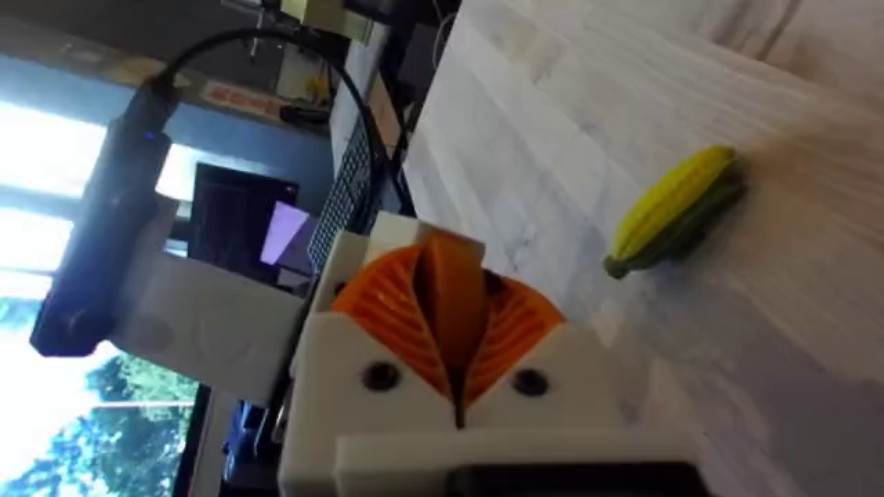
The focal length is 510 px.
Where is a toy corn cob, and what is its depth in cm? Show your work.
Pixel: (676, 209)
Edges: (611, 276), (735, 152)
Size in pixels = √((735 - 611)² + (276 - 152)²) = 175 px
Actual size ≈ 9.4 cm
Depth = focal length · actual size / size in pixels = 510 · 9.4 / 175 = 27.4 cm
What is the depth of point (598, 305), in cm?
34.4
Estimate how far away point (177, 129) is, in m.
2.901
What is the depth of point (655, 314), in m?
0.296
